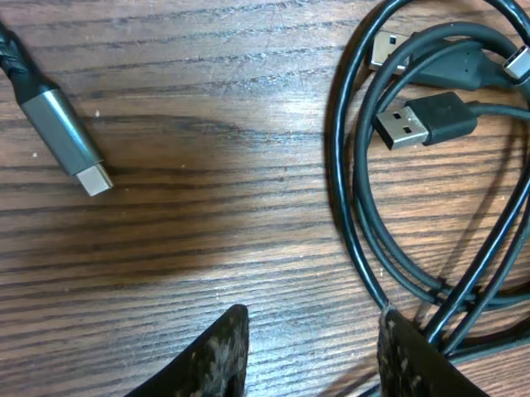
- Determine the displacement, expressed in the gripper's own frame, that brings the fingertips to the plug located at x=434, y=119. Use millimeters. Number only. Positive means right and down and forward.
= [39, -44, 47]
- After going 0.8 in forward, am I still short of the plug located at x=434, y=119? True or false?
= True.
